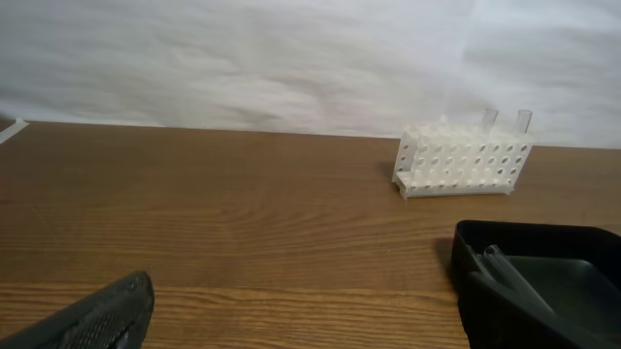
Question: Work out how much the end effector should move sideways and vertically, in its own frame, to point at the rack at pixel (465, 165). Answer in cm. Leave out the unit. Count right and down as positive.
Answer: [+21.9, +10.9]

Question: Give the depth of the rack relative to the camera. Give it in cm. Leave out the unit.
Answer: 44.4

